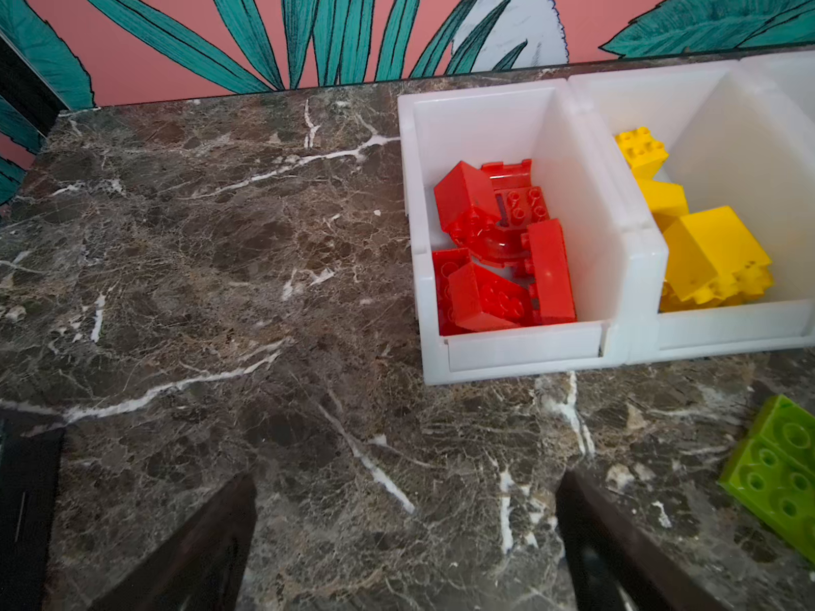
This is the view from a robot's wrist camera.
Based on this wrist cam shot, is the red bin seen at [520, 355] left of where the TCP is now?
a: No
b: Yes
a
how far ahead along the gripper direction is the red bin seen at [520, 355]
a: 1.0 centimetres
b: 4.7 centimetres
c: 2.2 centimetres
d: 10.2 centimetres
d
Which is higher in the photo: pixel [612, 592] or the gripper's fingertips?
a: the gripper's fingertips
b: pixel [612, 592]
a
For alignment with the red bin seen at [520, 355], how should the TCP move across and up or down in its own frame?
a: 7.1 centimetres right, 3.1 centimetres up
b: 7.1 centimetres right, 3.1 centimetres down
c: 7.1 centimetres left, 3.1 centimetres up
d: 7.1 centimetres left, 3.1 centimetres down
b
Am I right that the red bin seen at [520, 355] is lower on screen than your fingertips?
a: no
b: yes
a
